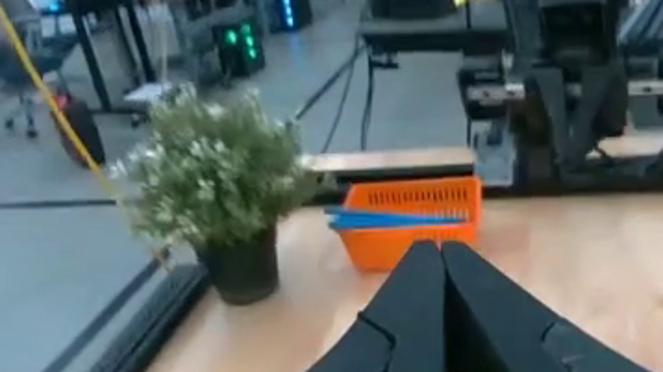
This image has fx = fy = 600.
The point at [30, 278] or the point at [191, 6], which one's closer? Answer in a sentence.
The point at [30, 278] is in front.
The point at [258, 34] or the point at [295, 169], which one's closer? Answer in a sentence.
The point at [295, 169] is in front.
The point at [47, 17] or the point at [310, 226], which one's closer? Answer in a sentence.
The point at [310, 226] is in front.
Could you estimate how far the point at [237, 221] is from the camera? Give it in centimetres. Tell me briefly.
Roughly 54 centimeters.
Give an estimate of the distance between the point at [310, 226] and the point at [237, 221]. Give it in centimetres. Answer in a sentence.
I'd say 24 centimeters.
